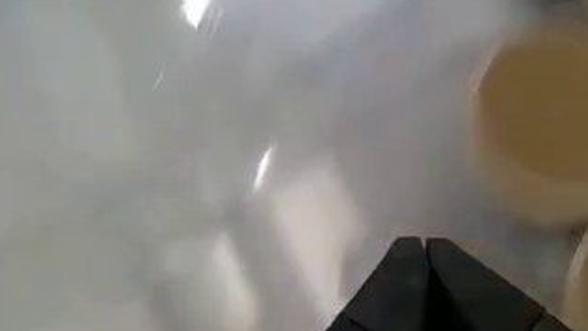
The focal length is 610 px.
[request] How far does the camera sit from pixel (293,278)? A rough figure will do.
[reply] 0.30 metres
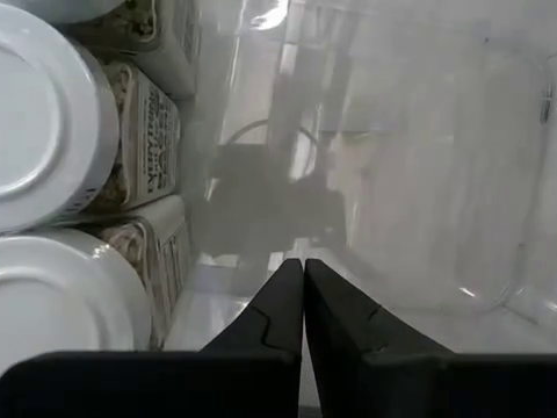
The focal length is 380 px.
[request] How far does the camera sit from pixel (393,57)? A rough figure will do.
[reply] 0.20 metres
